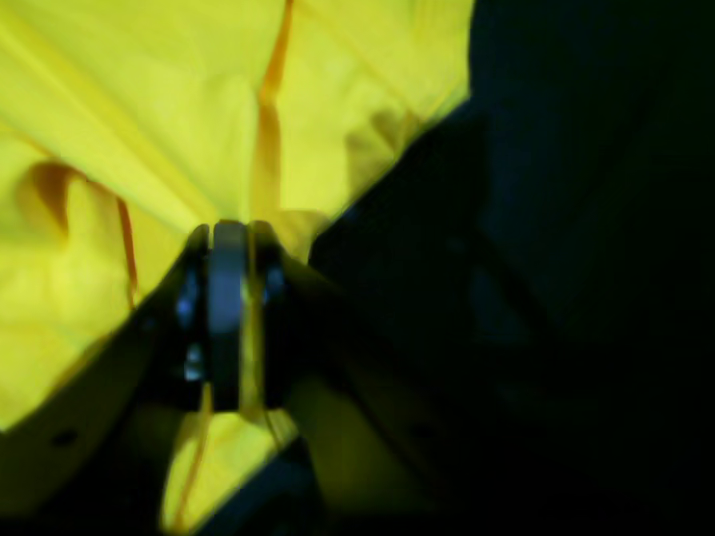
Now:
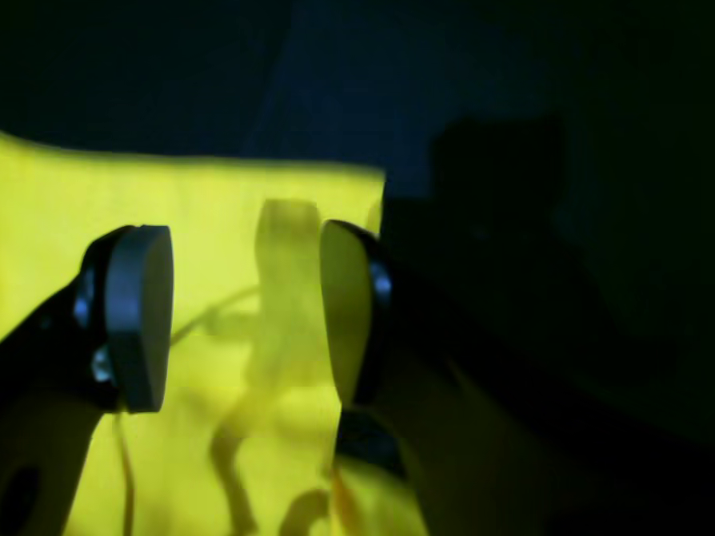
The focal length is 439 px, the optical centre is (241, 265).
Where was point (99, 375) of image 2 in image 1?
on the gripper
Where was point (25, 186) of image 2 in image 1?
out of view
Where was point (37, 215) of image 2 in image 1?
out of view
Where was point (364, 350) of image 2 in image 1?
on the gripper
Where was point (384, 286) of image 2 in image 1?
on the gripper
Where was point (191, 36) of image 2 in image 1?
out of view
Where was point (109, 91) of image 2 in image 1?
out of view
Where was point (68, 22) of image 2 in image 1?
out of view
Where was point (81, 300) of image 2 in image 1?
on the gripper
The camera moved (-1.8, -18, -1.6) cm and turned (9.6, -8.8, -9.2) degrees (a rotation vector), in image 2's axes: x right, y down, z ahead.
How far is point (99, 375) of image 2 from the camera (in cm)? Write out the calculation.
In image 1: it moves with the camera, so can't triangulate
Depth ≈ 8.0 cm
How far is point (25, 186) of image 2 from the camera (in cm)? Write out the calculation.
In image 1: out of view, so can't triangulate
Depth ≈ 21.7 cm
